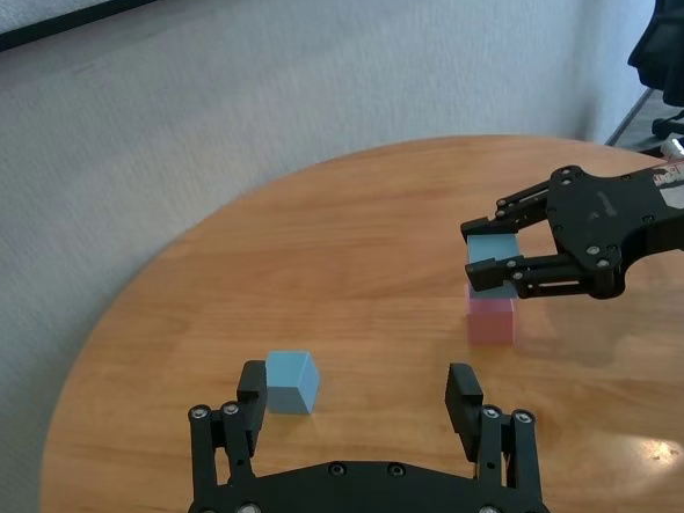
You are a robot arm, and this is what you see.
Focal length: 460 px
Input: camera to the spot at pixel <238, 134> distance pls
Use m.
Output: 0.579 metres
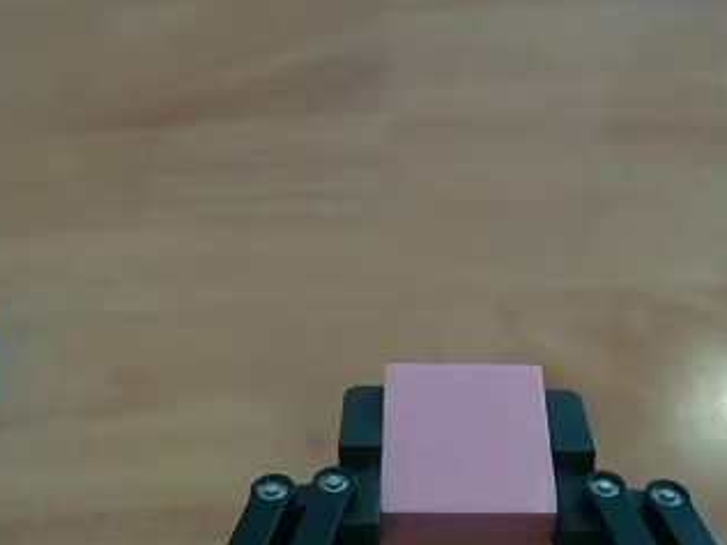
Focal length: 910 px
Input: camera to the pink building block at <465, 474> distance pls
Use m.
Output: 0.150 metres
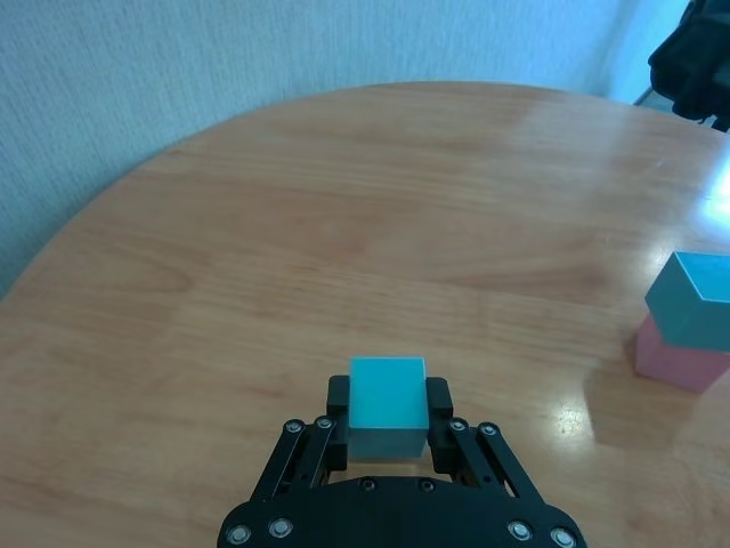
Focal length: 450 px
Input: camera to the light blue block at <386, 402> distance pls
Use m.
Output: 0.168 metres
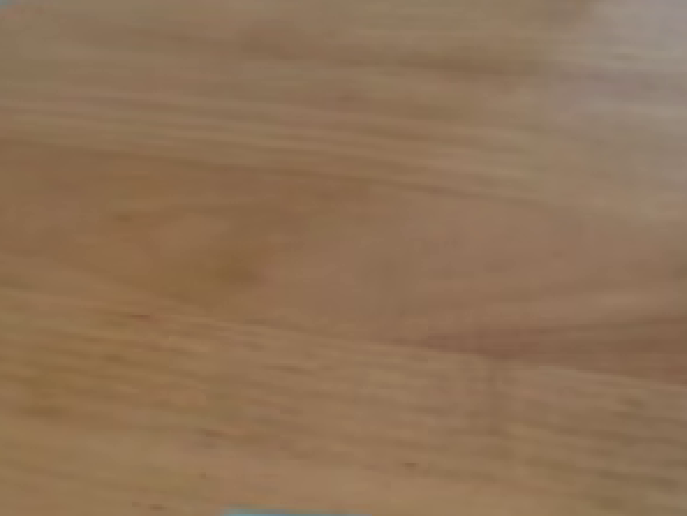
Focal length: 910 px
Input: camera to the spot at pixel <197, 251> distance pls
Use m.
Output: 0.289 metres
